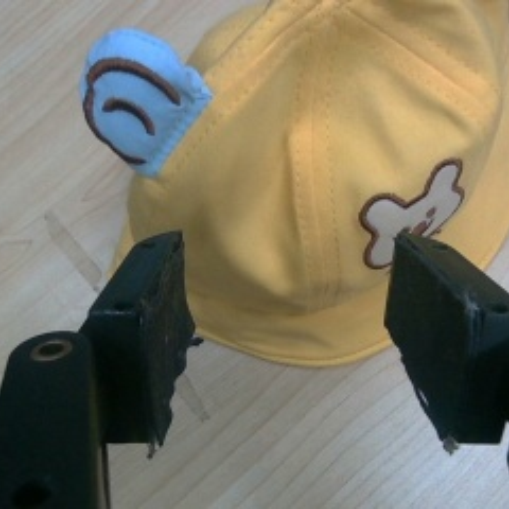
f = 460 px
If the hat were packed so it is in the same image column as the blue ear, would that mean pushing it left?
yes
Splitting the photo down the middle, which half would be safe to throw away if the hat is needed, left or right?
left
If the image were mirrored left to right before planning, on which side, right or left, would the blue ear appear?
right
